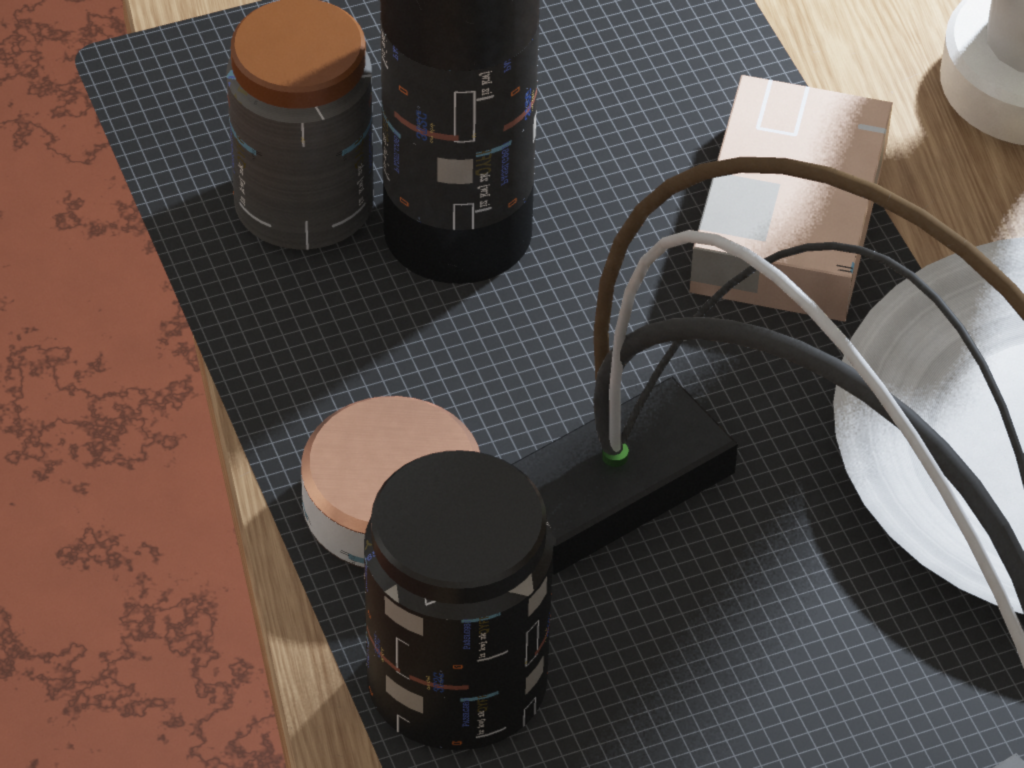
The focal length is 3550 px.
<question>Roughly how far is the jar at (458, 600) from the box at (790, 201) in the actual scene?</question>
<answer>The direct distance between the jar at (458, 600) and the box at (790, 201) works out to 0.36 meters.</answer>
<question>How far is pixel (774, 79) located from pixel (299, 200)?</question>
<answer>Going straight from pixel (774, 79) to pixel (299, 200) covers 0.28 meters.</answer>
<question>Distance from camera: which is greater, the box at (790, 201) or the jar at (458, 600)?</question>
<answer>Of the box at (790, 201) and the jar at (458, 600), the more remote from the camera is the box.</answer>
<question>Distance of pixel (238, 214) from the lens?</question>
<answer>From where the picture was taken, pixel (238, 214) is about 1.80 meters away.</answer>
